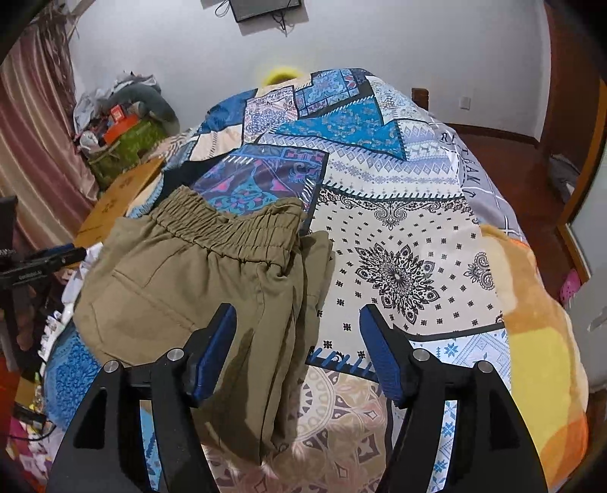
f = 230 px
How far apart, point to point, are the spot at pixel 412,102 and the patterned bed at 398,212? 0.354 metres
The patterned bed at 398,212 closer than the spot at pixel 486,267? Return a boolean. false
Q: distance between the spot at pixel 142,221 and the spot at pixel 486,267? 0.379 metres or so.
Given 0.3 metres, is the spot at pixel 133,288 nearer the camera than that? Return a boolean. true
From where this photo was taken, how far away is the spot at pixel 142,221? Roughly 0.209 metres.
